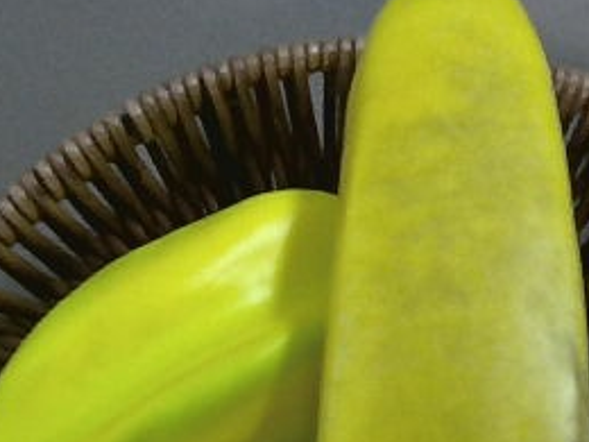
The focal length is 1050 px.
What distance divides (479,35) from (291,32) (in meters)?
0.089

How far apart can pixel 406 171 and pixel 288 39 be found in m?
0.104

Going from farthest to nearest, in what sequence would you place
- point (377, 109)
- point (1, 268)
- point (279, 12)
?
point (279, 12) → point (1, 268) → point (377, 109)

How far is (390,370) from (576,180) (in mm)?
107

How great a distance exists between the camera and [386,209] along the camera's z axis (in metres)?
0.160

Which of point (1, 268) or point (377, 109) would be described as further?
point (1, 268)

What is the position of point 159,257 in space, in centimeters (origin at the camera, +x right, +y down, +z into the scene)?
(-2.6, 0.7, 19.8)

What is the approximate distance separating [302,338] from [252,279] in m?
0.015

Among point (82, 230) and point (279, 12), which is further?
point (279, 12)

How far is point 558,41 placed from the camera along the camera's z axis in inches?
10.58

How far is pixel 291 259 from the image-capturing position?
0.630 feet

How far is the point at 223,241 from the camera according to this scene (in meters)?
0.196

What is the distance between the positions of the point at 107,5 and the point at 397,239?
4.93 inches

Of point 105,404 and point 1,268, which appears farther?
point 1,268

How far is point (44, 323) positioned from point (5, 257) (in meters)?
0.016

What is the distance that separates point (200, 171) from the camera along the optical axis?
221 mm

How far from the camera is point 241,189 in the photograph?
0.749 ft

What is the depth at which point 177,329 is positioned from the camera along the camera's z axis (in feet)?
0.612

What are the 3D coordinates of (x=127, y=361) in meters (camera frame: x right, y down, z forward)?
(-0.030, 0.025, 0.185)

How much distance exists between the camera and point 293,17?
0.259 meters

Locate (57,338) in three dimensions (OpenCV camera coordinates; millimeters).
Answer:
(-44, 22, 194)

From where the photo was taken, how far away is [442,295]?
0.496ft

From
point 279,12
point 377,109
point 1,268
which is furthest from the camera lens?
point 279,12
